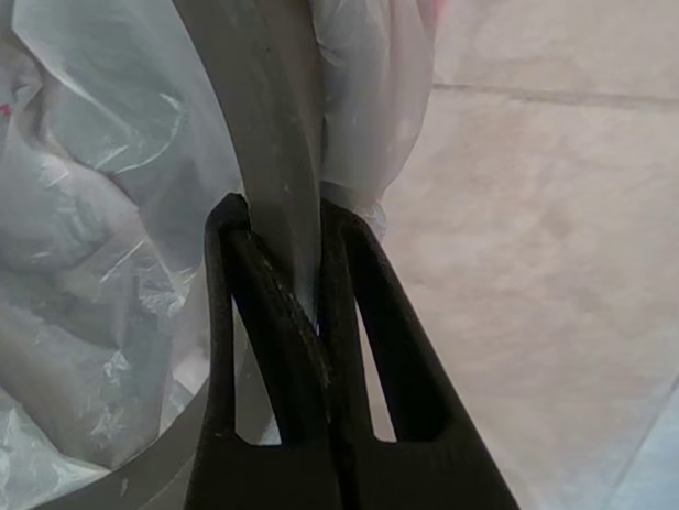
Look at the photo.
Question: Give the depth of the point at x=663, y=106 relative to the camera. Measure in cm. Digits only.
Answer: 40.9

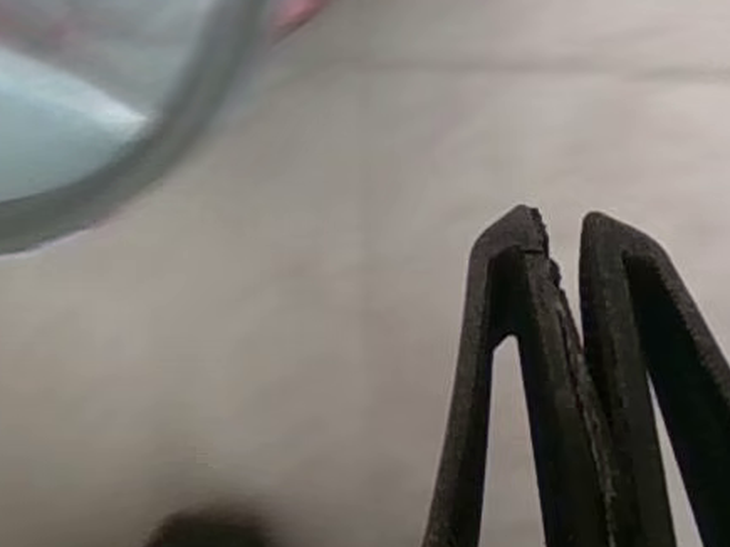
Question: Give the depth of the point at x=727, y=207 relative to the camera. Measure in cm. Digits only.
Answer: 58.5

